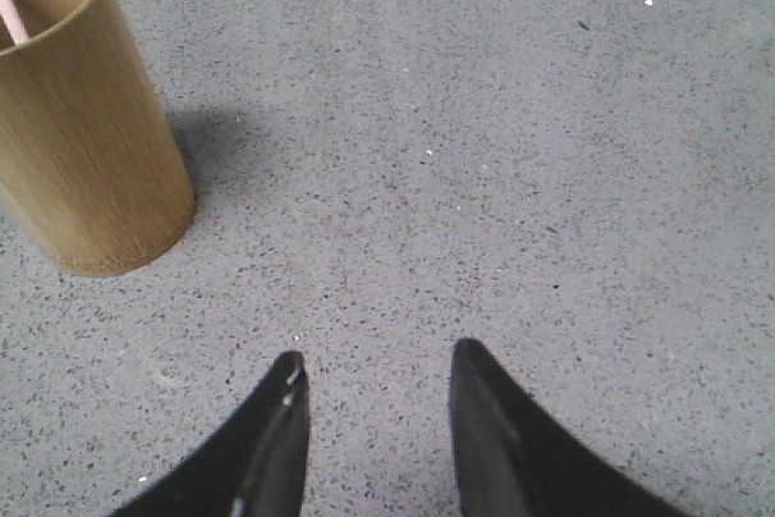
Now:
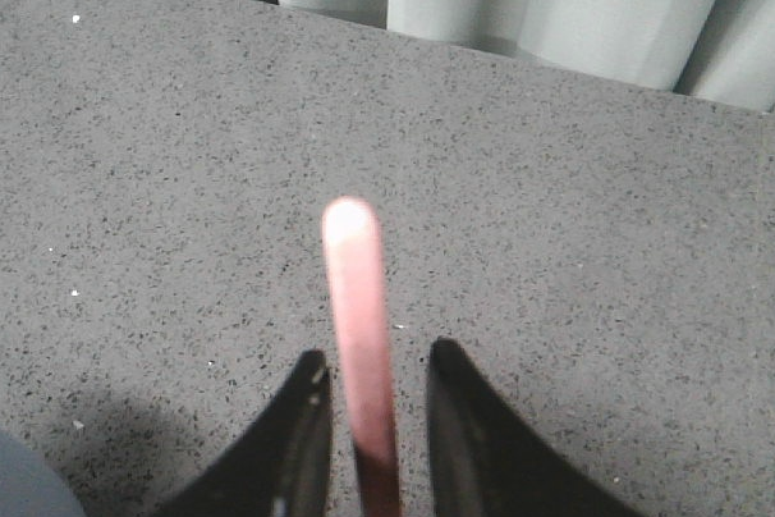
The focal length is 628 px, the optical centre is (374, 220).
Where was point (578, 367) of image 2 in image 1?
[224, 34]
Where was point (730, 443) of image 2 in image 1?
[319, 44]
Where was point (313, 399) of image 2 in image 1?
on the gripper
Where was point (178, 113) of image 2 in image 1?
out of view
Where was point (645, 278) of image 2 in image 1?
out of view
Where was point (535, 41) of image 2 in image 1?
out of view
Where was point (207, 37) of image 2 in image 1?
out of view
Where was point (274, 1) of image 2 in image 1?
out of view
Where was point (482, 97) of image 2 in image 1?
out of view
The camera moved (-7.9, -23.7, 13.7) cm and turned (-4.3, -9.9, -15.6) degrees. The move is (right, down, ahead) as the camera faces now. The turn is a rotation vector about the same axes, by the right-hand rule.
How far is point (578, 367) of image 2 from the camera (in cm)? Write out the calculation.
Match in image 1: (224, 34)
Lens distortion: small
With the camera's turn undone = (224, 34) rotated by (4.3, 9.9, 15.6) degrees = (393, -33)
Disparity in y = -33 - 367 = -400 px
Pixels from centre = -33 - 220 = -253 px
Depth = (focal length · move down - pixels from centre · move ahead) / disparity = (628 · (-23.7) - (-253) · 13.7) / (-400) = (-14883.6 - (-3466.1)) / (-400) = -11417.5 / (-400) = 28.5 cm
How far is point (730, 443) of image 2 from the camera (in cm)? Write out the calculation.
Match in image 1: (319, 44)
Lens distortion: small
With the camera's turn undone = (319, 44) rotated by (4.3, 9.9, 15.6) degrees = (484, -3)
Disparity in y = -3 - 443 = -446 px
Pixels from centre = -3 - 220 = -223 px
Depth = (focal length · move down - pixels from centre · move ahead) / disparity = (628 · (-23.7) - (-223) · 13.7) / (-446) = (-14883.6 - (-3055.1)) / (-446) = -11828.5 / (-446) = 26.5 cm
